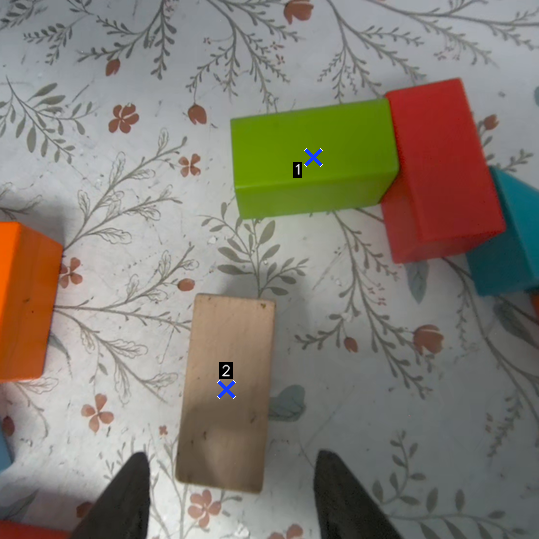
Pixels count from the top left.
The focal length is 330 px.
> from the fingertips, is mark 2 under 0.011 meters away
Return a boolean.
False
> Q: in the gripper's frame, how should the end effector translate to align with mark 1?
Right: 0.027 meters / up: 0.073 meters.
